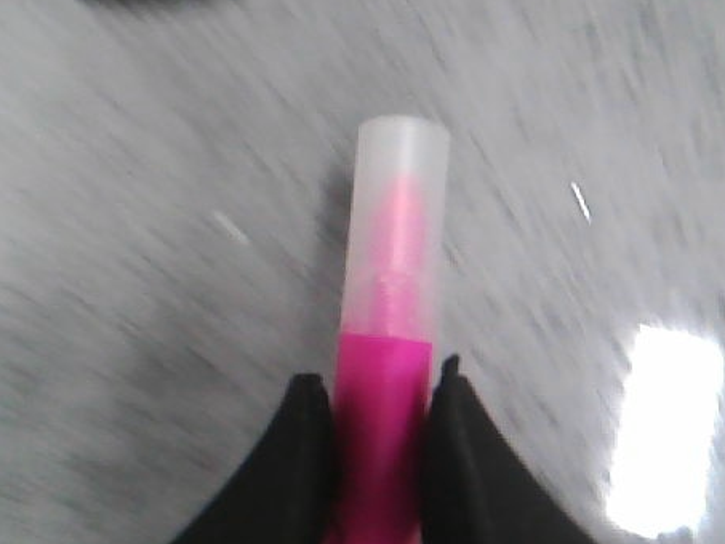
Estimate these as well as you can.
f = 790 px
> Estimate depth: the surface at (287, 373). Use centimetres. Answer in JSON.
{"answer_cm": 17.6}
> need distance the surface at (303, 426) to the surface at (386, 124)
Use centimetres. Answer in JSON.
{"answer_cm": 5.4}
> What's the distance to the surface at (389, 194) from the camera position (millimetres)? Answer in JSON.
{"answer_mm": 123}
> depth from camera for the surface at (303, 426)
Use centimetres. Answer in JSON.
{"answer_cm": 9.7}
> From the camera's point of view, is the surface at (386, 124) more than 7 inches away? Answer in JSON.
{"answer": false}
